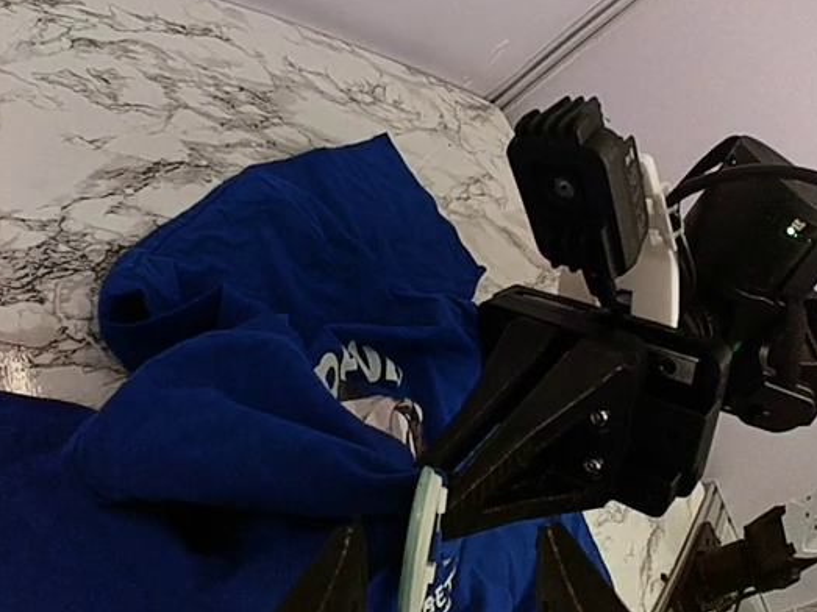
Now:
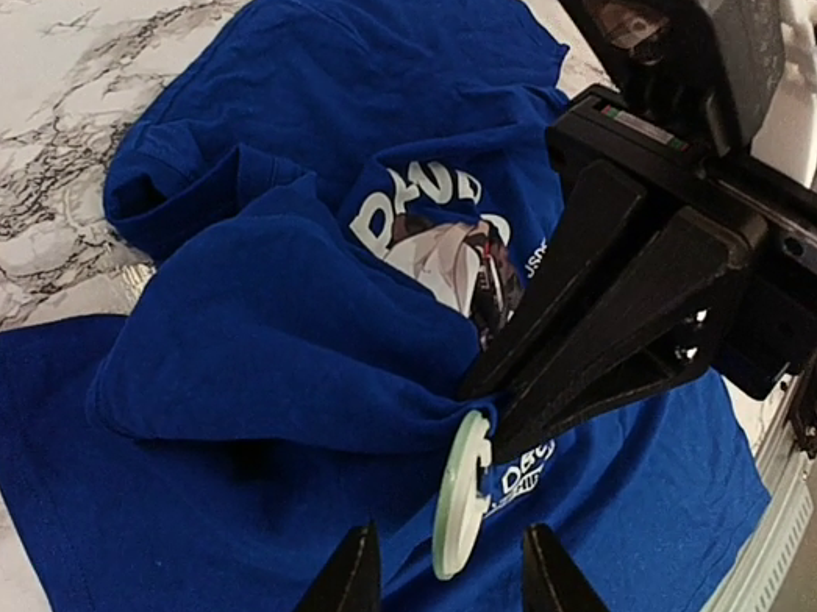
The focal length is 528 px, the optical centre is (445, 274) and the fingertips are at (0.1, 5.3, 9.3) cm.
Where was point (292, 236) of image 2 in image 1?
[274, 347]
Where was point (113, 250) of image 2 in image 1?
[90, 349]
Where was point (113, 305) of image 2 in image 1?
[81, 397]
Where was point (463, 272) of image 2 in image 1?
[397, 429]
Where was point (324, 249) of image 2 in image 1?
[300, 360]
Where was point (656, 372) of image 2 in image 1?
[570, 485]
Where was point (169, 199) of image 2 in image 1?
[152, 317]
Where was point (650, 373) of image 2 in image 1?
[565, 486]
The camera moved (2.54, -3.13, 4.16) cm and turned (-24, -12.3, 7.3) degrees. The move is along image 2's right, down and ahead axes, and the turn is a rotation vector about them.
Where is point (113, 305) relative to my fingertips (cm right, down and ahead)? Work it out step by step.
Match in image 1: (81, 397)
Lens distortion: too large to triangulate
Depth by eye ≈ 19.3 cm
Right of the camera ≈ -14.1 cm
Down from the camera ≈ 1.3 cm
From the fingertips = (right, down, depth) − fingertips = (-14.1, 1.3, 19.3) − (0.1, 5.3, 9.3) = (-14.2, -4.0, 10.0) cm
Between the fingers? no
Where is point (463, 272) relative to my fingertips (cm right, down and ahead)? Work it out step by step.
Match in image 1: (397, 429)
Lens distortion: too large to triangulate
Depth by eye ≈ 26.3 cm
Right of the camera = (x − centre x) × depth / focal length = (463 − 445) × 26.3 / 528 = 0.9 cm
Down from the camera = (y − centre y) × depth / focal length = (272 − 274) × 26.3 / 528 = -0.1 cm
From the fingertips = (right, down, depth) − fingertips = (0.9, -0.1, 26.3) − (0.1, 5.3, 9.3) = (0.8, -5.4, 17.0) cm
Between the fingers? no
